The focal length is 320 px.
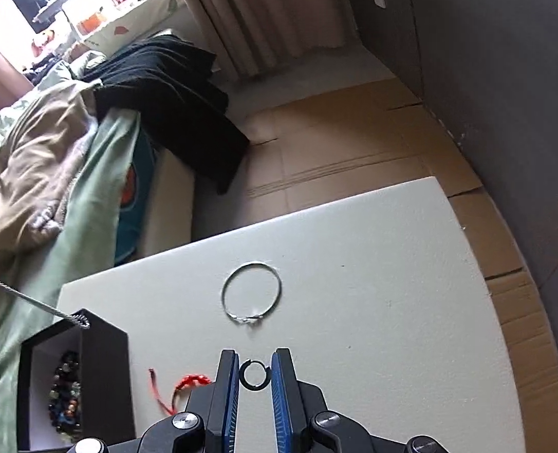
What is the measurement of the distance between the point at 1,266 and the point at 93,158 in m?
0.280

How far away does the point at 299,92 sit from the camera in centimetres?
130.3

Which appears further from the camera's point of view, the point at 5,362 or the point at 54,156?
the point at 54,156

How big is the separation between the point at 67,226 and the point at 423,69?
3.513 ft

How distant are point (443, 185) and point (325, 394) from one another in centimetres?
76.6

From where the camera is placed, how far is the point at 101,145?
570 mm

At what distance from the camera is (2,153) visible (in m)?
0.633

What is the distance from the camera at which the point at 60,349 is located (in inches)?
9.41

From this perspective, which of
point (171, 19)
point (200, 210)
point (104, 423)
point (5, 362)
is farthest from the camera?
point (171, 19)

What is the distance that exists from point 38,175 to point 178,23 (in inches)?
45.92

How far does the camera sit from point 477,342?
16.3 centimetres

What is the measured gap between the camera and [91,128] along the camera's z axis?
2.033ft

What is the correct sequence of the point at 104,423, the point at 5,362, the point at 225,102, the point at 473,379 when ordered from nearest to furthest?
the point at 473,379, the point at 104,423, the point at 5,362, the point at 225,102

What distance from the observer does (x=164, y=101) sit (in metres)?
0.774

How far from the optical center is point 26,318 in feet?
1.064

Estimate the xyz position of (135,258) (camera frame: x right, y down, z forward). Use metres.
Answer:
(-0.285, 0.058, 0.585)

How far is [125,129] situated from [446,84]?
2.833ft

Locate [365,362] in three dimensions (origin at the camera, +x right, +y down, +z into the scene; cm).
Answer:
(5.7, 8.5, 18.4)

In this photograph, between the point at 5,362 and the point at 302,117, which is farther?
the point at 302,117

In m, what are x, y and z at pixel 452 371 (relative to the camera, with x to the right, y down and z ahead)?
(0.110, 0.084, 0.160)

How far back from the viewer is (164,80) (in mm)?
794

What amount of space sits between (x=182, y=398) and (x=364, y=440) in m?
0.190

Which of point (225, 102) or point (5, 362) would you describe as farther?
point (225, 102)
